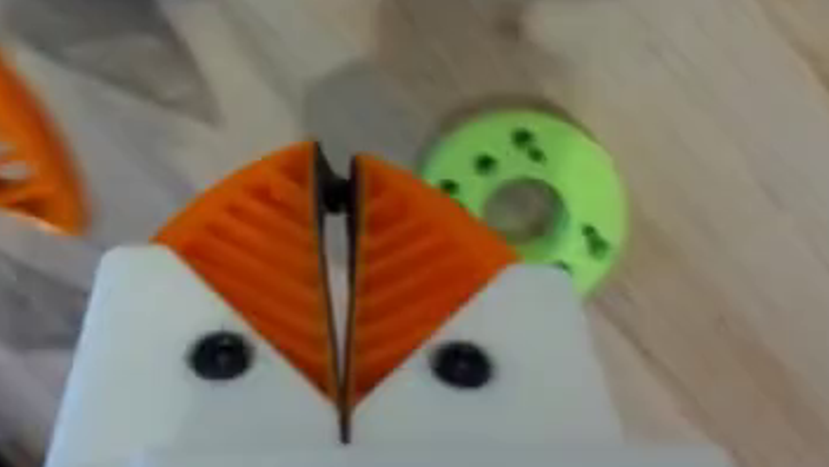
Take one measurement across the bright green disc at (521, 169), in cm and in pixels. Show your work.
True size ≈ 8.7 cm
Edge pixels: (465, 124), (619, 248)
Size in pixels = √((619 - 465)² + (248 - 124)²) = 198 px
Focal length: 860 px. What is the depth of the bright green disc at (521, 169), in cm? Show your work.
Depth = focal length · true size / size in pixels = 860 · 8.7 / 198 = 37.8 cm
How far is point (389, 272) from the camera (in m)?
0.153
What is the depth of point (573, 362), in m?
0.131
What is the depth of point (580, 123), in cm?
38.1
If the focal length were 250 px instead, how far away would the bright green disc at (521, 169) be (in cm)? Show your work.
Depth = focal length · true size / size in pixels = 250 · 8.7 / 198 = 11.0 cm
